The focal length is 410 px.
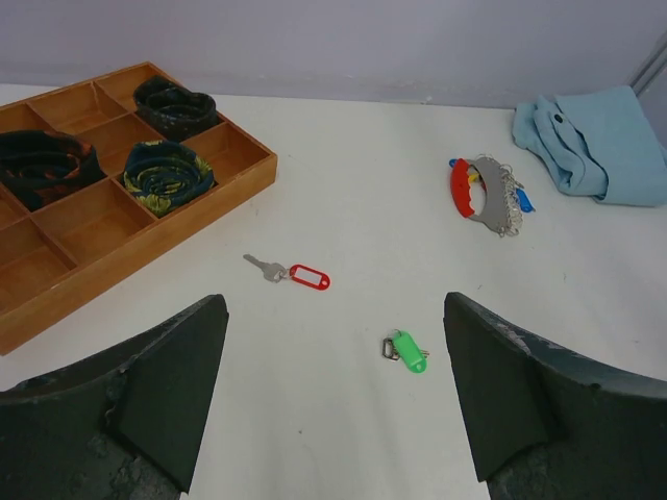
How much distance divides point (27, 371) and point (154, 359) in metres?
0.36

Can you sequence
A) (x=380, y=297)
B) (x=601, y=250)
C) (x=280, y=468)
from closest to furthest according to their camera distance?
(x=280, y=468), (x=380, y=297), (x=601, y=250)

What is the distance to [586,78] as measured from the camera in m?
0.81

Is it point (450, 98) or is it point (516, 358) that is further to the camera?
point (450, 98)

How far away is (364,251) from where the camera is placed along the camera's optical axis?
50.6 centimetres

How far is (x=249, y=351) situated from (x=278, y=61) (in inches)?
18.23

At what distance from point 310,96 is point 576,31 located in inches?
19.25

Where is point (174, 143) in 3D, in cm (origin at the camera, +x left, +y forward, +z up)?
(18.4, 45.0, 11.8)

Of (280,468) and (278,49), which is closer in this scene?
(280,468)

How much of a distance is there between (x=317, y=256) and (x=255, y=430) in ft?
0.67

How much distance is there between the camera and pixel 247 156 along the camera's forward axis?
1.756 ft

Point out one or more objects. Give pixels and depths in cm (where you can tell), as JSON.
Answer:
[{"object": "keyring", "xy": [482, 194]}, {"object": "red tag", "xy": [297, 275], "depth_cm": 46.2}, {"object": "folded light blue cloth", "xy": [599, 141], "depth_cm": 69.1}, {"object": "wooden compartment tray", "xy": [125, 266], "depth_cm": 40.8}, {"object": "green tag", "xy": [408, 351], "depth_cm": 42.8}]

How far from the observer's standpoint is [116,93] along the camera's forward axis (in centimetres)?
54.9

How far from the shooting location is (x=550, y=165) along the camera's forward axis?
26.84 inches

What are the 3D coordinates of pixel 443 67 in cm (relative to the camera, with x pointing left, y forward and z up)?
(-18.3, 71.3, 32.1)

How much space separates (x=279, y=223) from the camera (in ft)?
1.66

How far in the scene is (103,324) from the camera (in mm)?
387

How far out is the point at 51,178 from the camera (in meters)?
0.41
